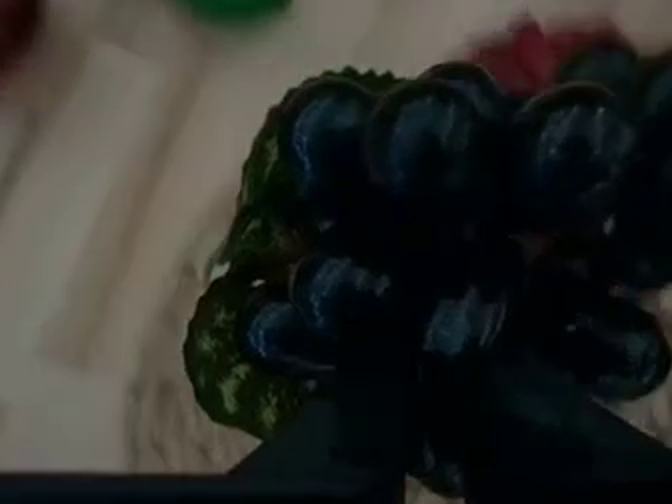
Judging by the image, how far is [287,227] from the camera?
0.118 m

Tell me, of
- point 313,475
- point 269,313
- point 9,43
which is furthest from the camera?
point 9,43

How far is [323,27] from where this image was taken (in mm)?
378

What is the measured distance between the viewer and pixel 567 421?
6.8cm

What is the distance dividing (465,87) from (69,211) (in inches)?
12.51

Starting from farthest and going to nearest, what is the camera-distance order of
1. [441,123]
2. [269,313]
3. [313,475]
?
[269,313] > [441,123] > [313,475]

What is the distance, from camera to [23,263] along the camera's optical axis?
14.29 inches

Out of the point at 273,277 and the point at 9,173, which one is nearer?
the point at 273,277

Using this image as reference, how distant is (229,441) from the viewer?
375 mm

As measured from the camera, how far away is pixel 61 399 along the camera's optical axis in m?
0.371

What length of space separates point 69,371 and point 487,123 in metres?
0.337

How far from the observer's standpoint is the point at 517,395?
75 millimetres

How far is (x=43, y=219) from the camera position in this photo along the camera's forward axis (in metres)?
0.363

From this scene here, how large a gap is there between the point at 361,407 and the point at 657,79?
68mm

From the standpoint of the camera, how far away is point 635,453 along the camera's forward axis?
0.201 feet

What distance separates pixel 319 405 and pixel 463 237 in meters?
0.037

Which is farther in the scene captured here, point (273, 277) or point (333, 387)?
point (273, 277)

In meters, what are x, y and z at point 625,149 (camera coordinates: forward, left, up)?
(0.091, -0.042, 0.015)

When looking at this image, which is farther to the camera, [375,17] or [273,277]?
[375,17]

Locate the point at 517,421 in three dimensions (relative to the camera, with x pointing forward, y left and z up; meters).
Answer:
(0.069, -0.020, -0.018)

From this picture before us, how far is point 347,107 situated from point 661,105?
4.8 cm

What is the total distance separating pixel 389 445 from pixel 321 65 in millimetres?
340

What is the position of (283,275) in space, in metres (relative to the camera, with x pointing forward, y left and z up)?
(0.117, 0.009, -0.004)
